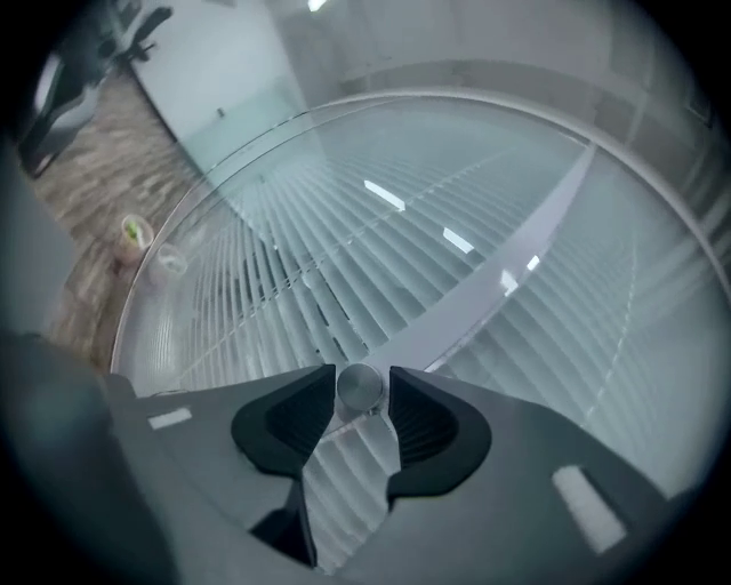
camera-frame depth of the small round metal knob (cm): 9.3
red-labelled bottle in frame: NO
